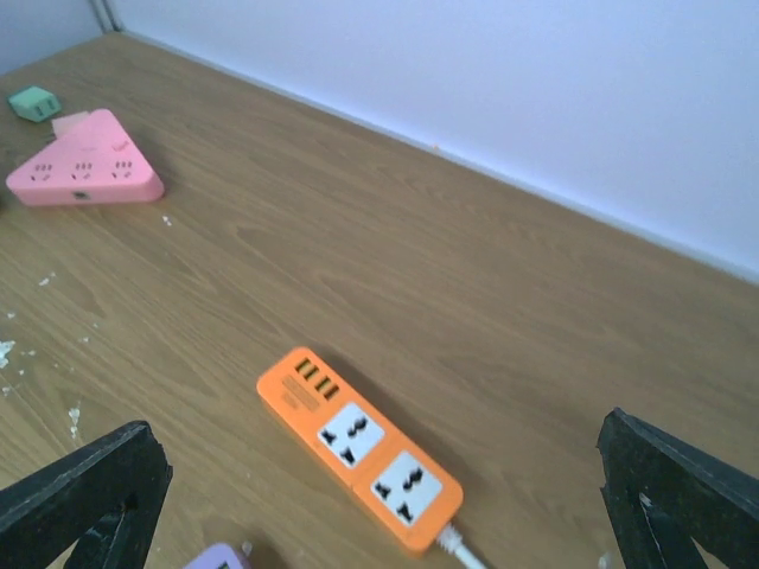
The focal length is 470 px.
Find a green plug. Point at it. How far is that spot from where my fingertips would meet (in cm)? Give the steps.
Where the fingertips would meet: at (383, 445), depth ≈ 9.6 cm
Green plug: at (32, 103), depth ≈ 58.6 cm
Ahead = object depth − fingertip depth = 58.6 − 9.6 = 49.0 cm
Right of the fingertips ≈ -44.6 cm
Down from the fingertips ≈ -26.6 cm
Straight-line distance = √(ahead² + right² + down²) = √(49.0² + (-44.6)² + (-26.6)²) = 71.4 cm
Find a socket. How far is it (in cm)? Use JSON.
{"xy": [93, 165], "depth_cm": 48.7}
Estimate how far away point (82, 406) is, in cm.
35.3
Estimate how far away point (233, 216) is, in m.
0.49
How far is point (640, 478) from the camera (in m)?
0.08
